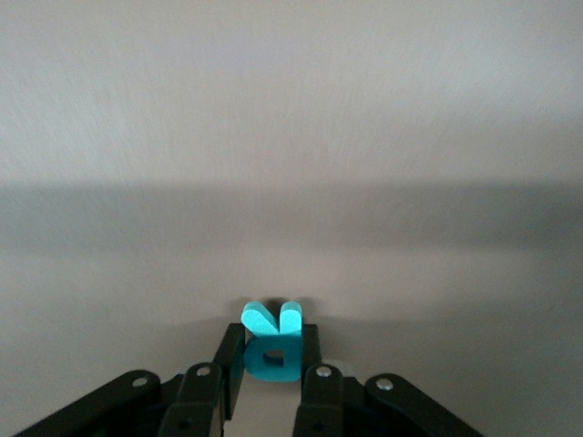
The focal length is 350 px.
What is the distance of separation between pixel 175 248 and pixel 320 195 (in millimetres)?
71

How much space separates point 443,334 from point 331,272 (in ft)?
0.21

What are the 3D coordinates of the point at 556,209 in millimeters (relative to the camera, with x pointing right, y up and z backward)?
(124, 6, -166)

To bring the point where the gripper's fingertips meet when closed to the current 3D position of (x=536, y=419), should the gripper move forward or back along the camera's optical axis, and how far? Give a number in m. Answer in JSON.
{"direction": "forward", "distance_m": 0.019}

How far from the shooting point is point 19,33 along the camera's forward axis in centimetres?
14.7

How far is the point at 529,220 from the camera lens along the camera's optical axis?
0.546 feet

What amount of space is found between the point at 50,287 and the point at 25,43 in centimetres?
10.7

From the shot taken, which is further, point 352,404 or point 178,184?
point 178,184

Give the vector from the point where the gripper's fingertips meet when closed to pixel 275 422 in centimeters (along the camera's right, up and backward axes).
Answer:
(0.1, -4.0, -1.4)

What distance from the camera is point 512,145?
16.1 cm

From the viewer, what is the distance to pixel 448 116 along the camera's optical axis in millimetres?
158

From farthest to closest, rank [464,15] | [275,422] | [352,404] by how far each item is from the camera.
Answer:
[275,422] > [464,15] > [352,404]

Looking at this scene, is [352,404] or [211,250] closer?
[352,404]

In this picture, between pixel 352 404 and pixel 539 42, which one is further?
pixel 539 42

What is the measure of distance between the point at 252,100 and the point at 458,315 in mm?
141

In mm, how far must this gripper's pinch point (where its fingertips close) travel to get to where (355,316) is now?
44

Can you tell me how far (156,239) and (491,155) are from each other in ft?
0.52

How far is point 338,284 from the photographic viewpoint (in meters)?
0.17

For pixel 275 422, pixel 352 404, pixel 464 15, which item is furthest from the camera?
pixel 275 422

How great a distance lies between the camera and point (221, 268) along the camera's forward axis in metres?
0.17

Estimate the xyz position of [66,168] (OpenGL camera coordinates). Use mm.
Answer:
(-102, 24, -156)

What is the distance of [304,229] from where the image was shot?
164mm

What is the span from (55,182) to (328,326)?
0.14 metres

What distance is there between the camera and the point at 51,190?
0.516 feet

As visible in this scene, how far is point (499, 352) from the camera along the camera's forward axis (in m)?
0.18

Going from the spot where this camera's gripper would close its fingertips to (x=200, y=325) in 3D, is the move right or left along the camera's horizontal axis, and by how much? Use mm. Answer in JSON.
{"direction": "left", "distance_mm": 35}

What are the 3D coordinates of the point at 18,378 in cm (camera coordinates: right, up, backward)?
(-13.4, -7.6, -17.0)
